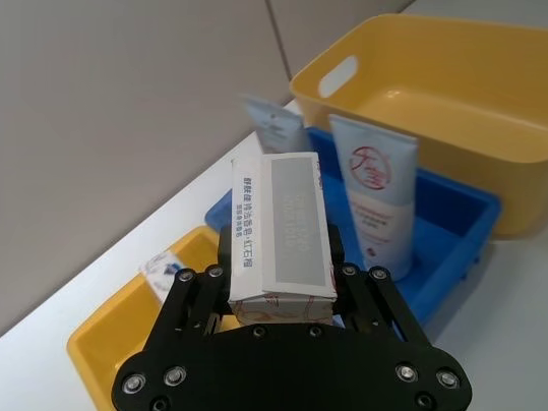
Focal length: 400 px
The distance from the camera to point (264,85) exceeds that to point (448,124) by 152 mm.
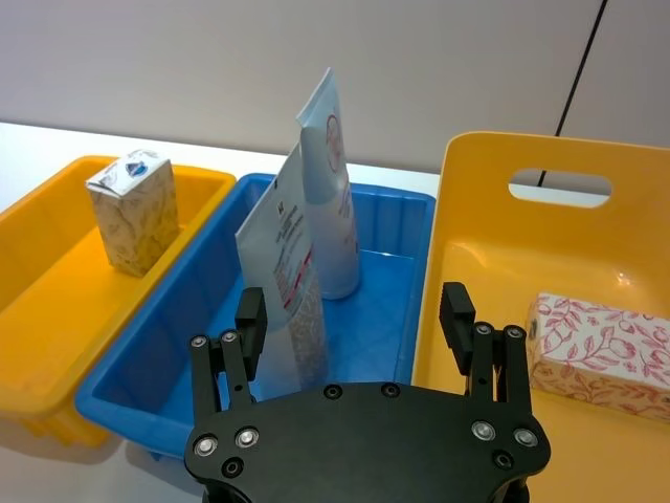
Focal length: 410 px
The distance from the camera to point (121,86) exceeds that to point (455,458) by 446 mm.
